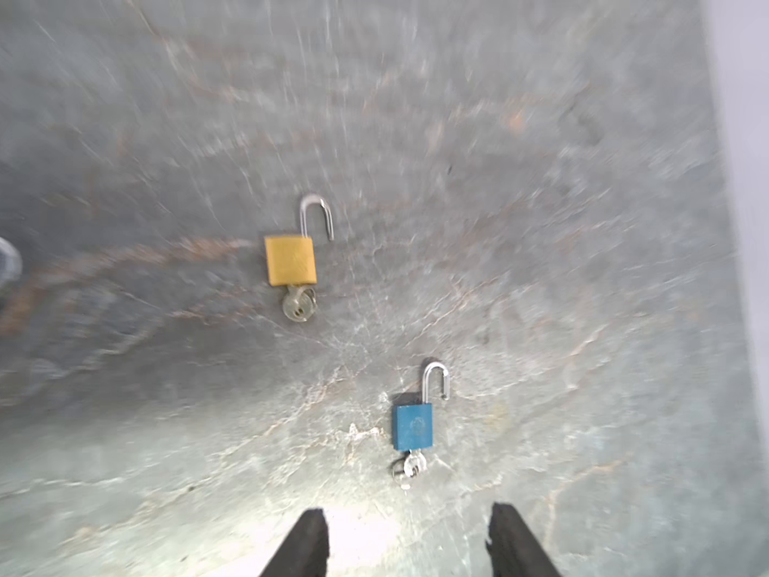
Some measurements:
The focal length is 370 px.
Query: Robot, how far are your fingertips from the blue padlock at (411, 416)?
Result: It measures 12.5cm.
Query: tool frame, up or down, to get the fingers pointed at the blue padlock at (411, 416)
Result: The gripper should go down.
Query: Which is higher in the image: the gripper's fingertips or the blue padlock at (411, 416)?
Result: The blue padlock at (411, 416) is higher in the image.
